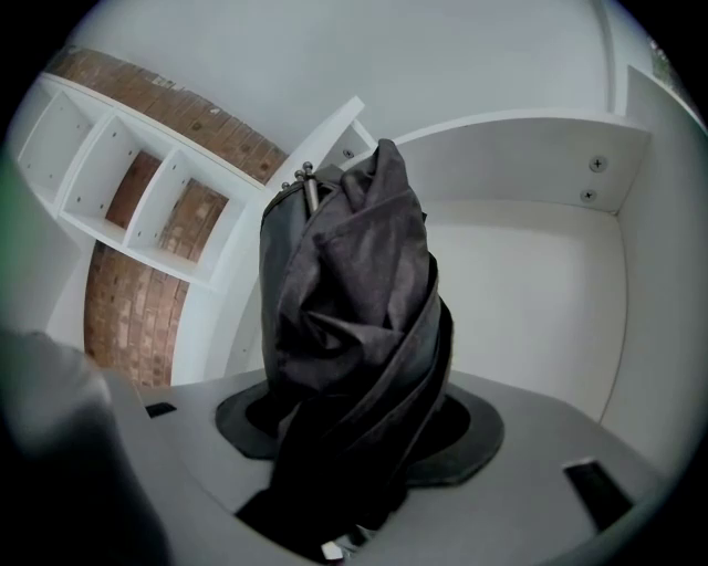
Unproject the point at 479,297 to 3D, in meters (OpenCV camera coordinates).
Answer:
(0.097, 0.013, 0.115)

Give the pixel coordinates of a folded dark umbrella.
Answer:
(349, 320)

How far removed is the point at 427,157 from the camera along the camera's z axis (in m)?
0.120

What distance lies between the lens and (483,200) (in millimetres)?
127

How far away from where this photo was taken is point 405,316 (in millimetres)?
62

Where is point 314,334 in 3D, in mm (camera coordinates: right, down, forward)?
(-15, 19, 58)

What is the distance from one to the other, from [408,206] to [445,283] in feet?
0.317

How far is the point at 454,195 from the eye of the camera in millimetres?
142

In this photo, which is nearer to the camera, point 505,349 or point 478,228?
point 505,349

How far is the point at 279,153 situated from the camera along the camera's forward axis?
618 millimetres

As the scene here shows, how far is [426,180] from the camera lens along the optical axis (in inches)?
5.65

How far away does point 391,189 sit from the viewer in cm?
6.6

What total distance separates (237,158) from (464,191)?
0.837 metres

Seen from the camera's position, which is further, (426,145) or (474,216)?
(474,216)

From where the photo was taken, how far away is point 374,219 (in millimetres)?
63

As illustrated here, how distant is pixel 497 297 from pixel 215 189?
74.1cm

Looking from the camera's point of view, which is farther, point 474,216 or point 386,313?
point 474,216
